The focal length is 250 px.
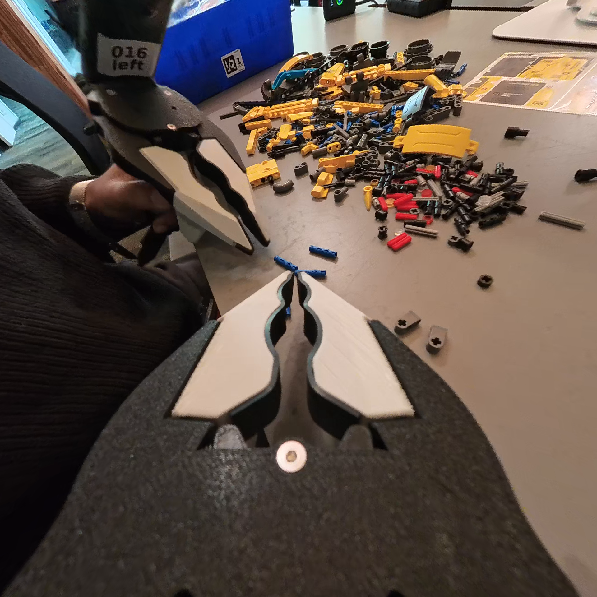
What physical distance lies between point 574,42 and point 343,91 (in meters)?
0.26

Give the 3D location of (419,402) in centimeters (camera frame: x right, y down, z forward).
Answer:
(3.3, 2.8, 6.7)

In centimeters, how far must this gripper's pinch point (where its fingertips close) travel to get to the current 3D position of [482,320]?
11.1

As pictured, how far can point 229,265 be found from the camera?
218 millimetres

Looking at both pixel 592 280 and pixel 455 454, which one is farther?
pixel 592 280

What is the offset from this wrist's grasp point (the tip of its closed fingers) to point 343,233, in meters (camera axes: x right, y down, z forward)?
(0.038, -0.040, 0.057)

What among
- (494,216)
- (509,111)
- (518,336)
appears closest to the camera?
(518,336)

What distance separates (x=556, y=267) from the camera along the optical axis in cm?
15.3

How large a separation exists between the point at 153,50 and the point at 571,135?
1.113ft

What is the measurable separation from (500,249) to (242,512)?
20.3 cm

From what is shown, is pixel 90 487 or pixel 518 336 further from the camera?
pixel 518 336

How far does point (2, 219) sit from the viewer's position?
0.18 m

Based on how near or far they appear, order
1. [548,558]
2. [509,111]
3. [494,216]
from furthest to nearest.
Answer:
1. [509,111]
2. [494,216]
3. [548,558]

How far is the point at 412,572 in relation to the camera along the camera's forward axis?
0.04 metres

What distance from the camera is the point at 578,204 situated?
6.84 inches

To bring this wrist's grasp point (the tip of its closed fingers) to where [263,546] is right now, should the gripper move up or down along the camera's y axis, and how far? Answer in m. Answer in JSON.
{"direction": "down", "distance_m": 0.055}

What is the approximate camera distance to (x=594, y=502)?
0.321ft

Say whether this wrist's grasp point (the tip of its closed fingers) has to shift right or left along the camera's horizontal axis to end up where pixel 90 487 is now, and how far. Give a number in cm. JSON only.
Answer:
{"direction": "left", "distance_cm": 4.2}

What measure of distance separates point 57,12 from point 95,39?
564.5 cm

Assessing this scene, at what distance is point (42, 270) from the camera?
189 millimetres

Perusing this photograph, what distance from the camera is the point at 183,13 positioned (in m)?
0.41

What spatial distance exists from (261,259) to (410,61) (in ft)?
1.14

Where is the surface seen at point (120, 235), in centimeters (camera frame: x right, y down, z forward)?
(-19.4, -6.8, 27.4)

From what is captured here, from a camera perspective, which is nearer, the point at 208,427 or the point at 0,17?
the point at 208,427

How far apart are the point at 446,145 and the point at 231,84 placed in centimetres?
47.1

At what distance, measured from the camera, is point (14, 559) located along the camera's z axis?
137 millimetres

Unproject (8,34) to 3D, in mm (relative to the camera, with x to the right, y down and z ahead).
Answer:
(-1328, -1207, 1146)
